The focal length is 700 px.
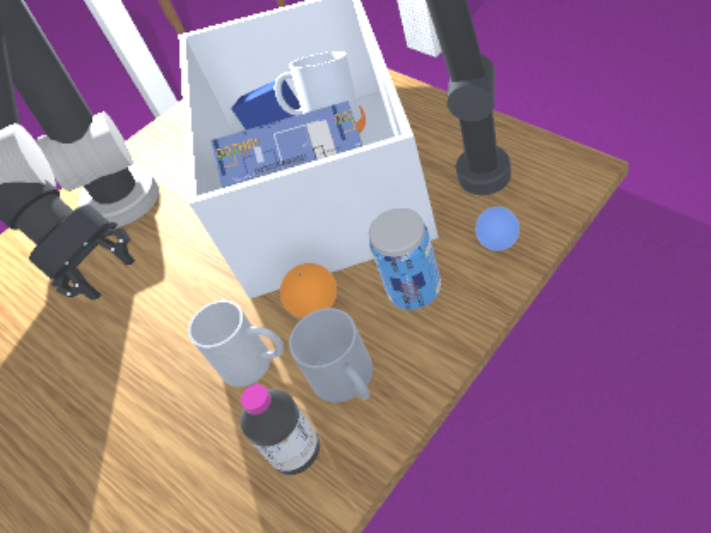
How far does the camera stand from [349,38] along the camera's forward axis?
124.1 centimetres

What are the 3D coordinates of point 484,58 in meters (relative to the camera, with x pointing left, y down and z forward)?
(-0.187, -0.303, 0.990)

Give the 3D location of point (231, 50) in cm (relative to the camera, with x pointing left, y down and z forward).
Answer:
(20.7, -37.0, 122.4)

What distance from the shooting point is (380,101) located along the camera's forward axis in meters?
1.322

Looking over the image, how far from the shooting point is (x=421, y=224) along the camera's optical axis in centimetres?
93.5

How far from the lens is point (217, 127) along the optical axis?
1.229 m

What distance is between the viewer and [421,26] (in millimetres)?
2433

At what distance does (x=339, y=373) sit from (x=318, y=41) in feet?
2.033

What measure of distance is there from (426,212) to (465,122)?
0.487 feet

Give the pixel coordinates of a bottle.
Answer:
(279,429)

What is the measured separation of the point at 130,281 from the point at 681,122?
167.3cm

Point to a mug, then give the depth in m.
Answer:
(320, 82), 1.047 m

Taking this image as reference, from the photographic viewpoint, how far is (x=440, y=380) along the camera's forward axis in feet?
3.128

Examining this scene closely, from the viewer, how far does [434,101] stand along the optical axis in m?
1.291

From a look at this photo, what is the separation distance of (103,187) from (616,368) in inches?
46.06

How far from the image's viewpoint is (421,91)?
1318 millimetres
